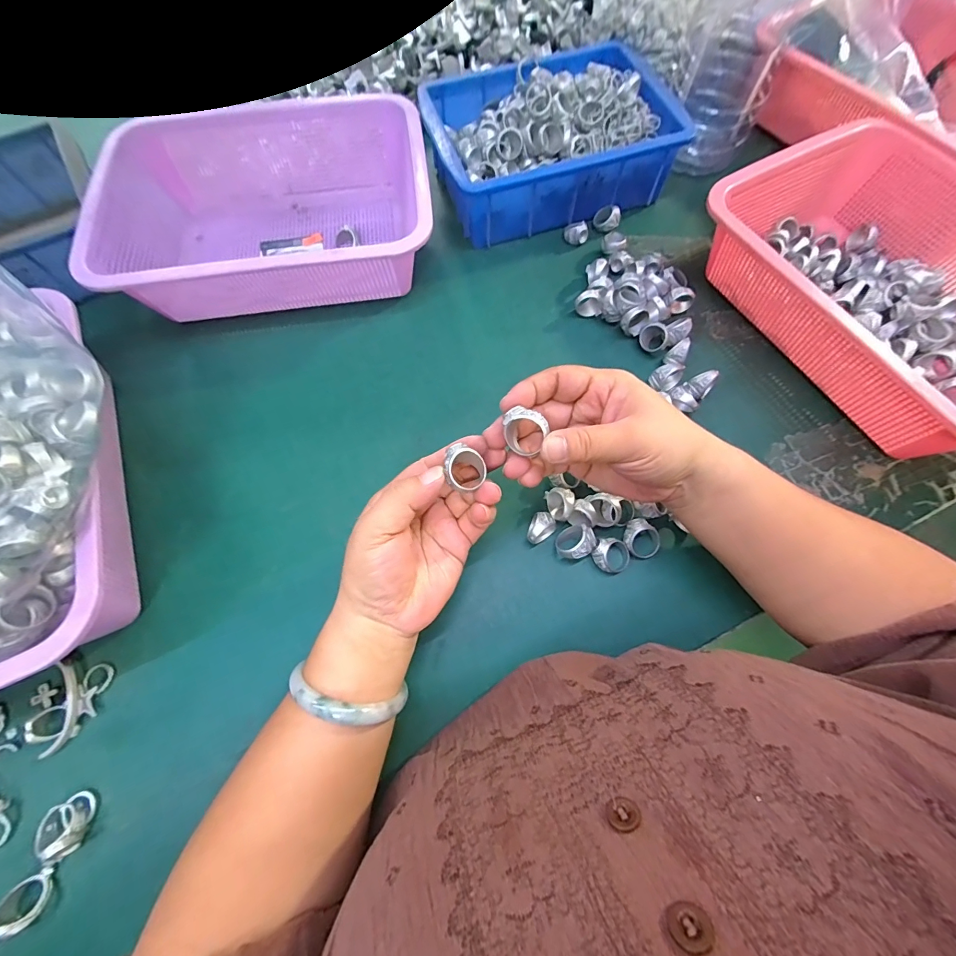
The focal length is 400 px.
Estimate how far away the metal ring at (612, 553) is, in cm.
31.1
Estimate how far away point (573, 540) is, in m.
0.299
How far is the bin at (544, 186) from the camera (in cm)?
44.5
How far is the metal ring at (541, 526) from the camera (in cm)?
31.6
